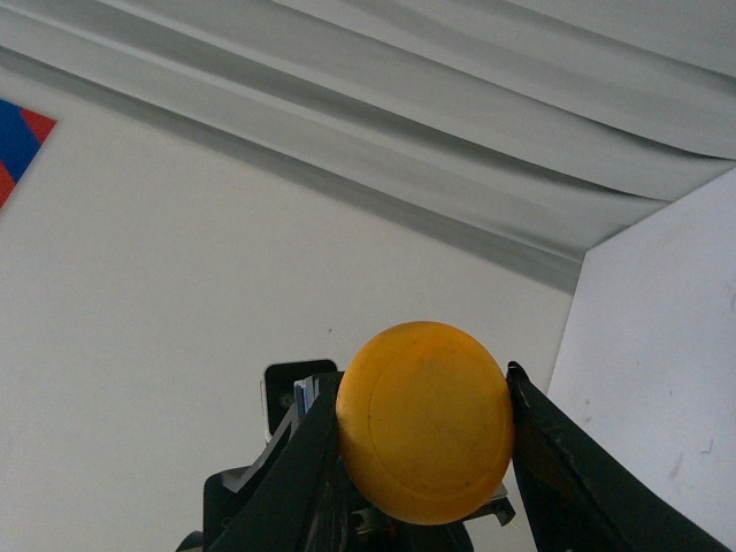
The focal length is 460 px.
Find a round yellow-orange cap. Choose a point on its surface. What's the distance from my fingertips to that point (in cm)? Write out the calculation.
Where the fingertips would meet: pixel (404, 384), depth ~ 10.0 cm
Round yellow-orange cap: pixel (426, 416), depth ~ 8.5 cm
Ahead = object depth - fingertip depth = 8.5 - 10.0 = -1.5 cm
Right of the fingertips ~ 0.3 cm
Down from the fingertips ~ 0.3 cm
Straight-line distance = sqrt(ahead**2 + right**2 + down**2) = sqrt((-1.5)**2 + 0.3**2 + 0.3**2) = 1.6 cm
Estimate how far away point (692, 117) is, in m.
0.491
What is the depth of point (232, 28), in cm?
58.7
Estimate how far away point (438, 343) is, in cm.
9.0
